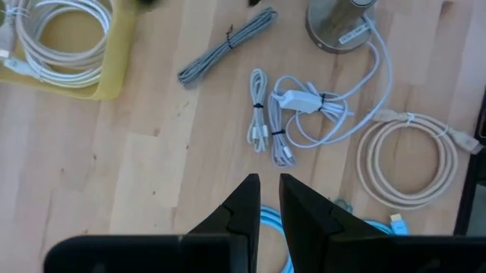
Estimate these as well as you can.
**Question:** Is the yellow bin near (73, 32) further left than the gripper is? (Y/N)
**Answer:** Y

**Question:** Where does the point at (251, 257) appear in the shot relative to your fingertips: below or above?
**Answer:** The point at (251, 257) appears below the fingertips in the shot.

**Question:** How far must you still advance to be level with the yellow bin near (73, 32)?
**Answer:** Something like 286 mm.

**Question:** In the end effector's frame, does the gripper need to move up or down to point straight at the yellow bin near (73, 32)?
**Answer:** It's up.

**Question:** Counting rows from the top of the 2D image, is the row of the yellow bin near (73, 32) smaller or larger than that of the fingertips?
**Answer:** The row number is smaller for the yellow bin near (73, 32).

